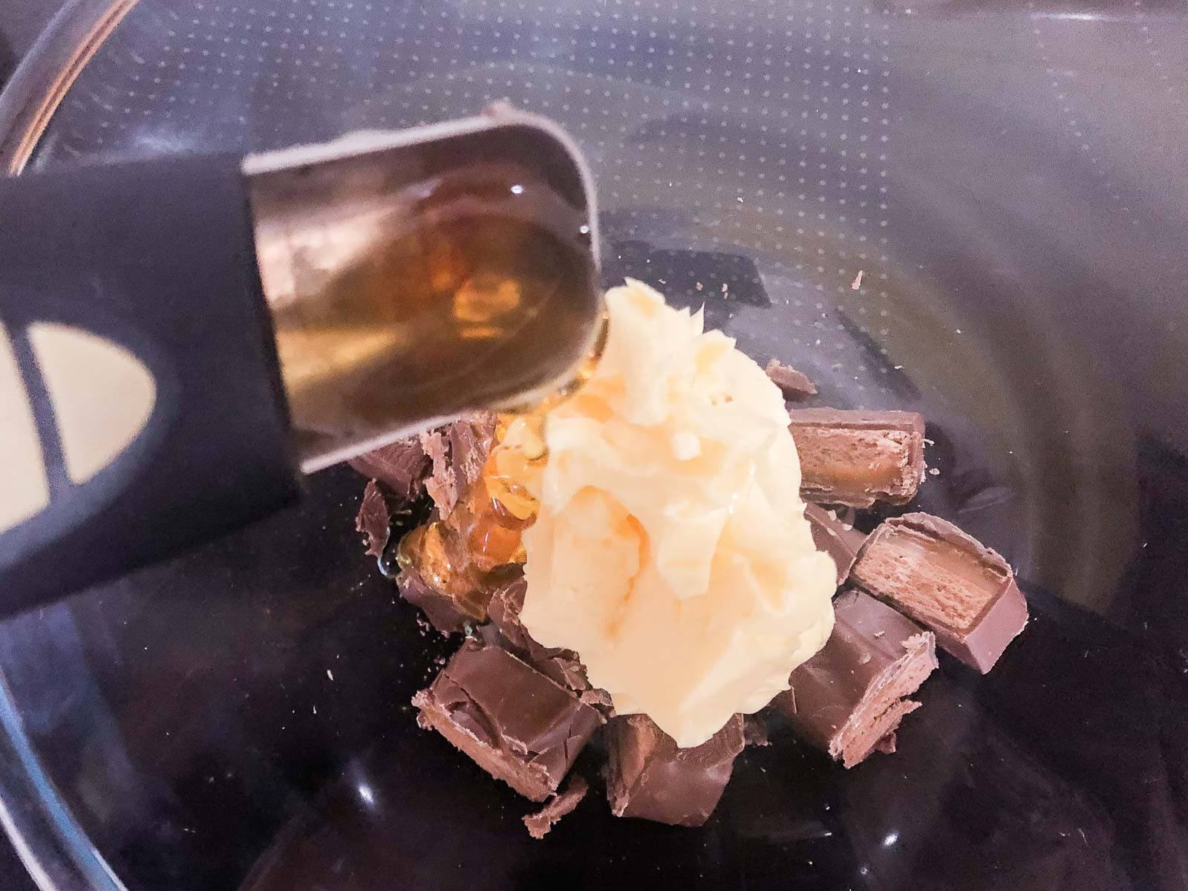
Q: Determine whether the butter near (671, 526) or the chocolate bar piece near (508, 719) is closer to the camera.
(1) the chocolate bar piece
(2) the butter
A: (2)
Q: What distance is there between the chocolate bar piece near (508, 719) and the butter near (671, 526)?
(1) 4.6 centimetres
(2) 2.0 centimetres
(3) 1.3 centimetres
(4) 3.0 centimetres
A: (1)
